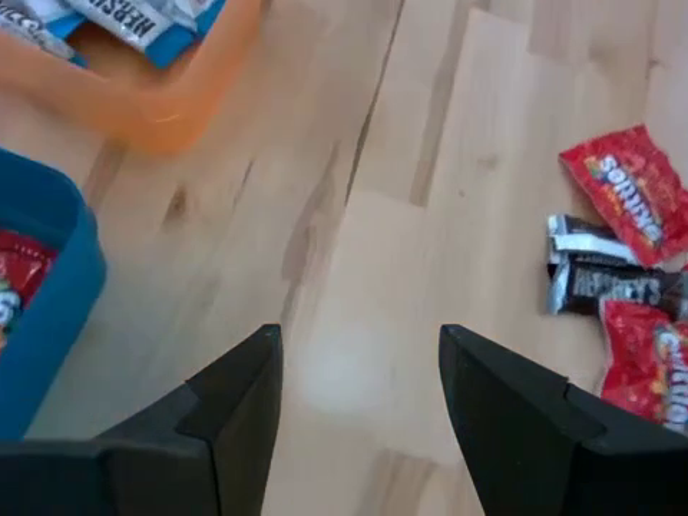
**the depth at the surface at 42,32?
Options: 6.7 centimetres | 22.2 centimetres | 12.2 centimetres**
22.2 centimetres

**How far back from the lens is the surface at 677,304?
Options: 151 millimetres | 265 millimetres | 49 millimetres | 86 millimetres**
265 millimetres

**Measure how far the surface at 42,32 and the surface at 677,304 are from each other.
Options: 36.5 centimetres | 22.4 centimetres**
36.5 centimetres

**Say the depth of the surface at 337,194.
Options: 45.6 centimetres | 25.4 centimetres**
25.4 centimetres

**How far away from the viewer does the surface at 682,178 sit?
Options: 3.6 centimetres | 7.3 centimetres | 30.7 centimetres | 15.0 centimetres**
30.7 centimetres

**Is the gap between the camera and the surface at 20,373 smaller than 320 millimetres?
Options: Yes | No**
Yes

